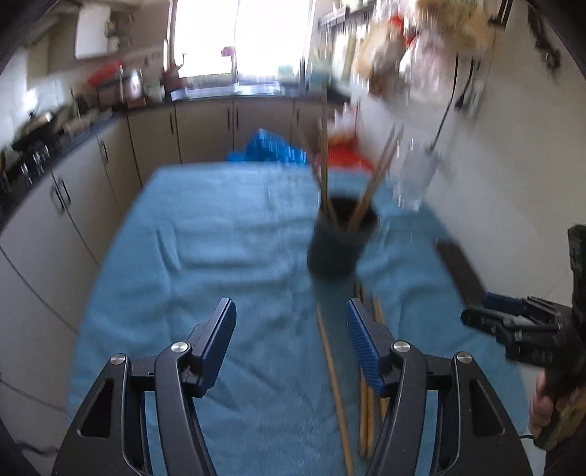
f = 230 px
Can you tell how far the spot at (244, 342) is from the camera in cm? Tell me briefly.
Answer:
Maybe 23.7 cm.
The blue cloth near (219, 256) nearer to the lens than the dark holder near (339, 242)?
Answer:
No.
From this vantage point, how far off is the spot at (421, 185) in cm? Tell me briefly.
Answer:
The depth is 45.7 cm.
Depth to the spot at (201, 348), please. (Unit: cm) Tell me briefly.
Answer:
Close to 7.4 cm.
depth of the spot at (119, 351)
(Unit: cm) Tell me briefly.
Answer:
That's 19.0 cm.
